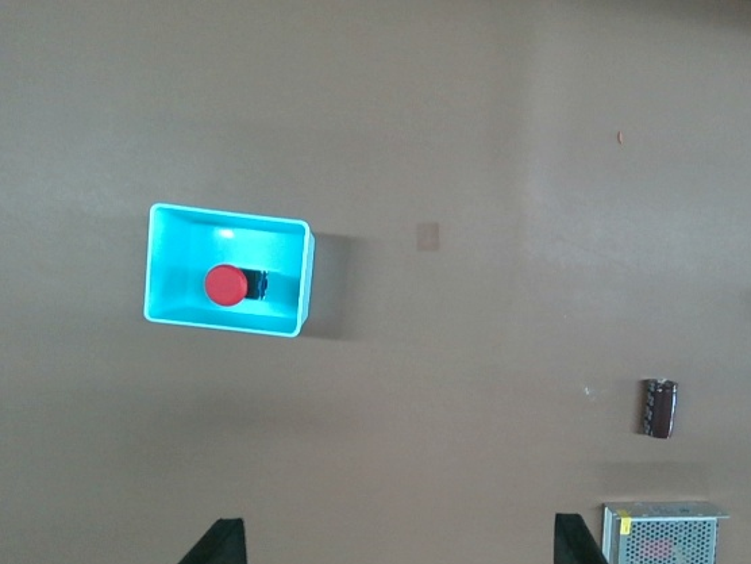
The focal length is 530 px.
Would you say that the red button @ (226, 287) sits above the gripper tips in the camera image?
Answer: yes
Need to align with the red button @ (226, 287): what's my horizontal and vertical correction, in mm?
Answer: 182 left, 74 up
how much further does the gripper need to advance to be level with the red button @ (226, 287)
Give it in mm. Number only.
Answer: 319
